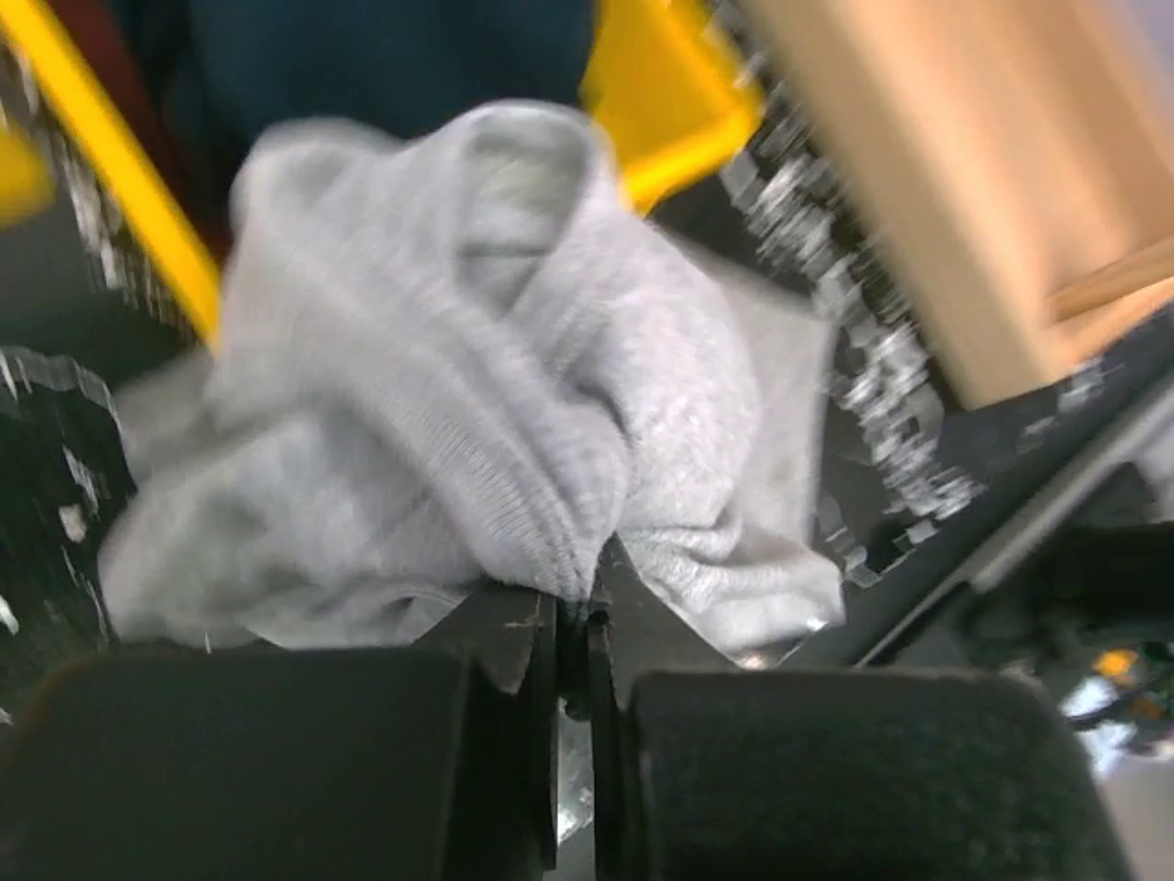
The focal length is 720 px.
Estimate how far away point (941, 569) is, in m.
0.384
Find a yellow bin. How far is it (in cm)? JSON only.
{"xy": [674, 105], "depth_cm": 33.7}
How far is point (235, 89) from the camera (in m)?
0.216
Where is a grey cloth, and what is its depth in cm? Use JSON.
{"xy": [474, 375], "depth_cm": 11.0}
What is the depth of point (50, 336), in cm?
25.4
